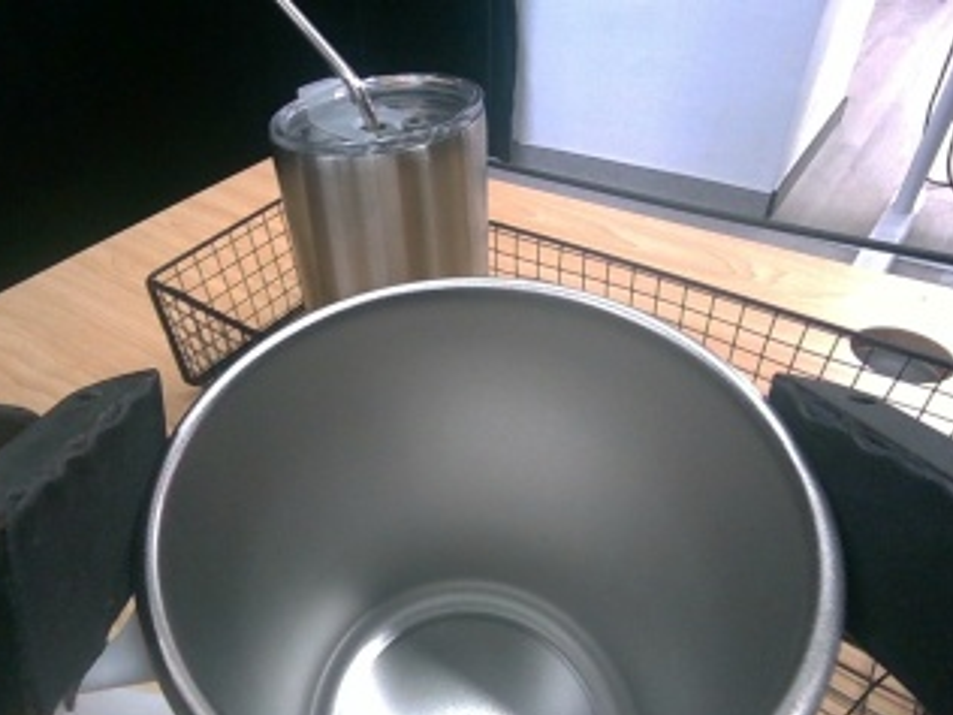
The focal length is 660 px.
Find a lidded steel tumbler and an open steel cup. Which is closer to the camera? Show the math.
Lidded steel tumbler: pixel (387, 188), depth ≈ 23.9 cm
Open steel cup: pixel (474, 454), depth ≈ 11.2 cm
Comparison: 11.2 < 23.9
Closer: open steel cup
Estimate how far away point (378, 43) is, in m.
1.501
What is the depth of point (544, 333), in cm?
10.2
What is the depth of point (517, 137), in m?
2.039
